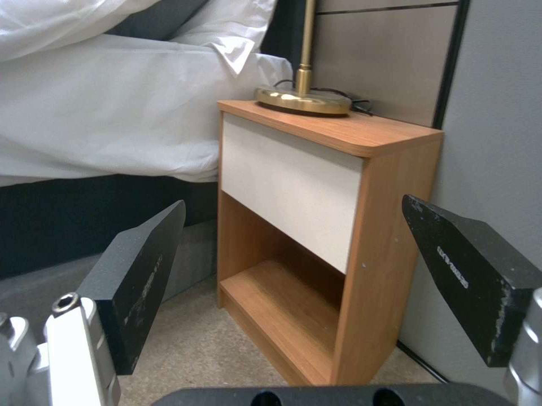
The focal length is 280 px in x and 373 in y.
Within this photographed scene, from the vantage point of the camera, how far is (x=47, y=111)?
43.8 centimetres

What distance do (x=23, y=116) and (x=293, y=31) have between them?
0.648 m

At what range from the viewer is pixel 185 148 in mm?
611

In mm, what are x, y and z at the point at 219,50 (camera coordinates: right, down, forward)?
(-116, -262, 620)

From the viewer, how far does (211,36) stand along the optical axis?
633 mm

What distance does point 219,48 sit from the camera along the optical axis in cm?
62.0

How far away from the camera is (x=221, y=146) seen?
26.15 inches

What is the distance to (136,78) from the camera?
20.33 inches

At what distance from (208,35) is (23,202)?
1.430 feet

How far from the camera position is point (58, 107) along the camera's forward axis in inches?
17.61

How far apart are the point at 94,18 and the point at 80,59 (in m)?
0.055

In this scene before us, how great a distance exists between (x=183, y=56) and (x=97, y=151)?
219 mm

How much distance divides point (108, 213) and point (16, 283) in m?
0.171

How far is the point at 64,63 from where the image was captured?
43.4cm

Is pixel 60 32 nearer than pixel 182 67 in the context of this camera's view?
Yes

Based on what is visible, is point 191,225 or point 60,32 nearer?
point 60,32

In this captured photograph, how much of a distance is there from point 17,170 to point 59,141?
0.066 metres

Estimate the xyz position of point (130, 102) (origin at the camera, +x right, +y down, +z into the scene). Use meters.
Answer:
(-0.267, -0.146, 0.520)

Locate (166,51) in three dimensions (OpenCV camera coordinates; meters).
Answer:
(-0.208, -0.228, 0.544)

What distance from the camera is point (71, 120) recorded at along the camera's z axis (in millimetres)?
464
